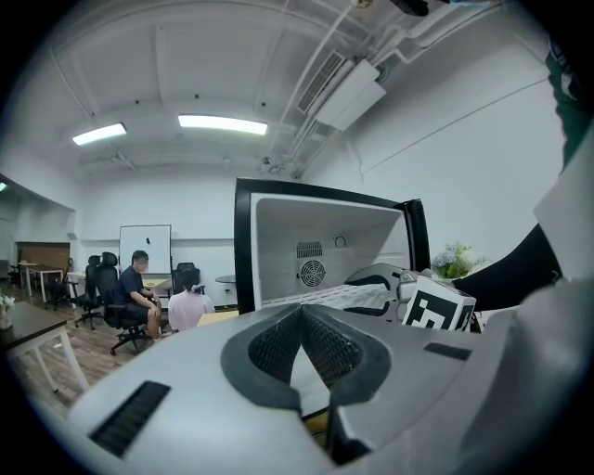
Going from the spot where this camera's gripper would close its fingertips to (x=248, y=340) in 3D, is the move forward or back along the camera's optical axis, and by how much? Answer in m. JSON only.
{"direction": "back", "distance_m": 0.051}

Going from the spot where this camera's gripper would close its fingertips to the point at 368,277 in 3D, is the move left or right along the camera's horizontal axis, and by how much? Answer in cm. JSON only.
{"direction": "right", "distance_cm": 10.6}

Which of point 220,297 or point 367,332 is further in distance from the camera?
point 220,297

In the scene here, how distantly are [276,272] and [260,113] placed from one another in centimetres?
260.2

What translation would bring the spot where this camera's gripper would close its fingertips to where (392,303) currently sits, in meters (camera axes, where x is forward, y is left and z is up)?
(0.064, -0.132, -0.049)

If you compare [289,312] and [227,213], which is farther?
[227,213]

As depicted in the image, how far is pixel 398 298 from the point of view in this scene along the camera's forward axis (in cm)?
15.5

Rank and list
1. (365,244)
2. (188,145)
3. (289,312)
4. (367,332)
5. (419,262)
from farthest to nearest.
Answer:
(188,145) > (365,244) > (419,262) > (289,312) > (367,332)

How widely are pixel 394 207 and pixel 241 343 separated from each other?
1.304ft

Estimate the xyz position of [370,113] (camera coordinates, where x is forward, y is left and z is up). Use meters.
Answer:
(1.508, -1.049, 1.770)

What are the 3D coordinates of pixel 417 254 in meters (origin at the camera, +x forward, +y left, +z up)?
(0.295, -0.306, -0.050)

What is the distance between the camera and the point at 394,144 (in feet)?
4.30

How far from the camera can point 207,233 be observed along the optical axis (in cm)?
249.7

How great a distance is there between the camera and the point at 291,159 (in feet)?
9.12

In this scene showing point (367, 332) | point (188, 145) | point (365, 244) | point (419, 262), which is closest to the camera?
point (367, 332)

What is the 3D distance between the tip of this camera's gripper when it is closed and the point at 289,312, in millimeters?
23

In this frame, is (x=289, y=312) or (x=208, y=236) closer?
(x=289, y=312)

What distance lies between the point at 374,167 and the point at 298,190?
1.92 meters

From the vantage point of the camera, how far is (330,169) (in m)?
2.41

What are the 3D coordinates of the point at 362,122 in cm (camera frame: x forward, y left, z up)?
(167.0, -96.9, 170.7)

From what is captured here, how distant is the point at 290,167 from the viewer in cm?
307.1

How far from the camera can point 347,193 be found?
0.828 ft

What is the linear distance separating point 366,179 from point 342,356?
6.918ft

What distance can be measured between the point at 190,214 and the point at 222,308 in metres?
1.99

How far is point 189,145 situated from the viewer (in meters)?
2.04

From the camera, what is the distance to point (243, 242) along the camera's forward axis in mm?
172

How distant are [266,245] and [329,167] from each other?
2.53m
